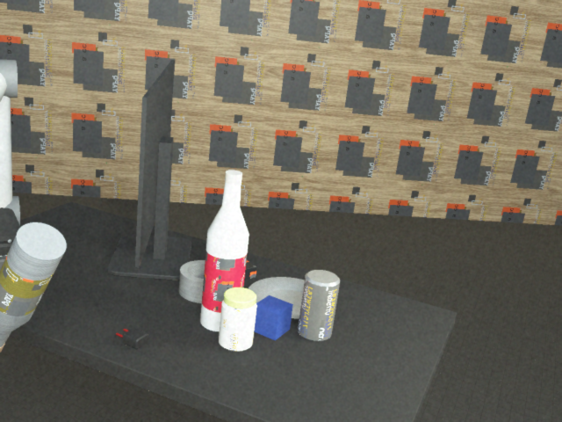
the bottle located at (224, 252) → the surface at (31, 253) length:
44 cm
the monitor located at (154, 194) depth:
137 cm
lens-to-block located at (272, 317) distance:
120 cm
